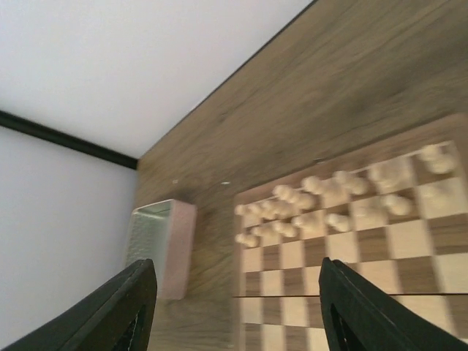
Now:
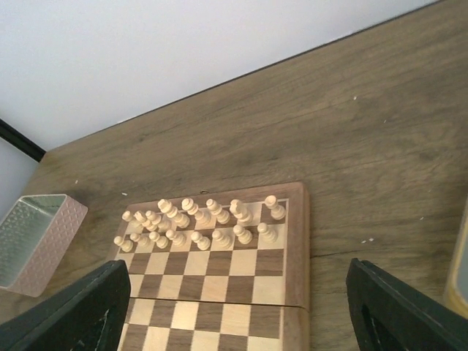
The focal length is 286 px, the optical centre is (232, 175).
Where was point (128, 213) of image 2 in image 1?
[240, 206]
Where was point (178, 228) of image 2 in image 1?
[302, 211]
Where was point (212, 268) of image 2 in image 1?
[366, 252]
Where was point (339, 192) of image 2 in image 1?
out of view
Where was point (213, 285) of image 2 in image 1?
[374, 273]
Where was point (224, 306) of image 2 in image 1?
[403, 298]
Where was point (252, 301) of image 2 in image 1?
[441, 290]
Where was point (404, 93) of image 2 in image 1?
out of view
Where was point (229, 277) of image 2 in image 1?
[394, 261]
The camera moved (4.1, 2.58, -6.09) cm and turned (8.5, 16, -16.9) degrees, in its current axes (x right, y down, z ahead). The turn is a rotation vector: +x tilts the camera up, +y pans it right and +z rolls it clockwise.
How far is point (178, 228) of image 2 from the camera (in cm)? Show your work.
Match in image 1: (302, 211)
Lens distortion: small
Without the rotation = (302, 211) rotated by (-8.5, -16, 16.9) degrees = (203, 261)
Parallax in y = 261 - 228 = 33 px
Pixels from centre = 261 - 175 = 86 px
Depth = (focal length × move down - pixels from centre × move ahead) / parallax = (286 × 2.58 - 86 × (-6.09)) / 33 = (737.88 - (-523.74)) / 33 = 1261.62 / 33 = 38.2 cm
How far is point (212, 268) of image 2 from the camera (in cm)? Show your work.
Match in image 1: (366, 252)
Lens distortion: small
Without the rotation = (366, 252) rotated by (-8.5, -16, 16.9) degrees = (251, 316)
Parallax in y = 316 - 268 = 48 px
Pixels from centre = 316 - 175 = 141 px
Depth = (focal length × move down - pixels from centre × move ahead) / parallax = (286 × 2.58 - 141 × (-6.09)) / 48 = (737.88 - (-858.69)) / 48 = 1596.57 / 48 = 33.3 cm
